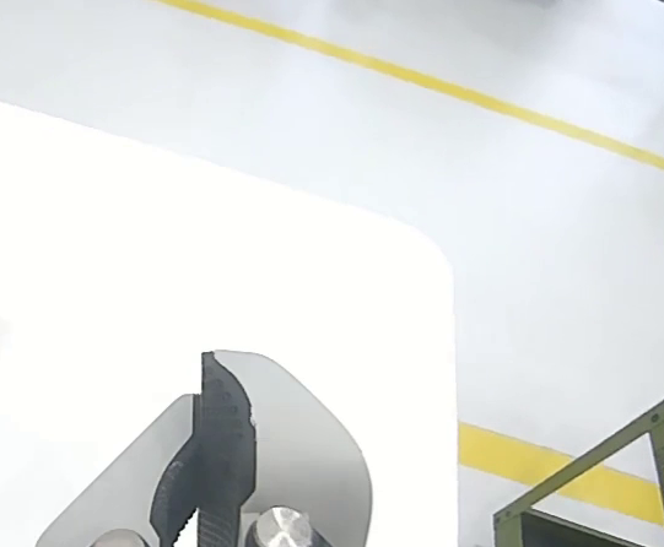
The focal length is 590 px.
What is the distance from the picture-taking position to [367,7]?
8.185 feet

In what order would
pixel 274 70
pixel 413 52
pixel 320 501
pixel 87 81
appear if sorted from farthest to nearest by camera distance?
1. pixel 413 52
2. pixel 274 70
3. pixel 87 81
4. pixel 320 501

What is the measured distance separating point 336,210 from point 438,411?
0.622ft

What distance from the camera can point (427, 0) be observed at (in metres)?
2.713

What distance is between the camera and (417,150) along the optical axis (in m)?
1.905

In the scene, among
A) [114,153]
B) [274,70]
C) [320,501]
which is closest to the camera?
[320,501]

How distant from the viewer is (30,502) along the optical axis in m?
0.260

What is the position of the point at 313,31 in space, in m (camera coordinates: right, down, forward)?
(-0.082, -0.813, 2.226)

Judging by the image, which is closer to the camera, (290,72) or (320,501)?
(320,501)

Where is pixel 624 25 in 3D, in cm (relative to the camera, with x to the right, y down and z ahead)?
(133.9, -113.8, 325.6)

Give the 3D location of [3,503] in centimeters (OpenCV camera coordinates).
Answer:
(-16.3, 11.2, 25.5)

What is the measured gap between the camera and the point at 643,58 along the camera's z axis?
9.901 ft

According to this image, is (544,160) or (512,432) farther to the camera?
(544,160)

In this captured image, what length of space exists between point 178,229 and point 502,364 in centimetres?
111.5

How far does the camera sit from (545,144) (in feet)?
7.135

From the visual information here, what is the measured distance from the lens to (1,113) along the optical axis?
45.9 cm

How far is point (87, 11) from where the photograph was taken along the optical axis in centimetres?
188.5

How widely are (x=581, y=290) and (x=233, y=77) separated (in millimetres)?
1143

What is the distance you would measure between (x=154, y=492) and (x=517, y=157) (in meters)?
2.085

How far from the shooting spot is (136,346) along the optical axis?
348mm

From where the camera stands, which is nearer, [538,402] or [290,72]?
[538,402]

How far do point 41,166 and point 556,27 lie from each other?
291.6cm

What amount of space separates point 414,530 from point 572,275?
1523mm
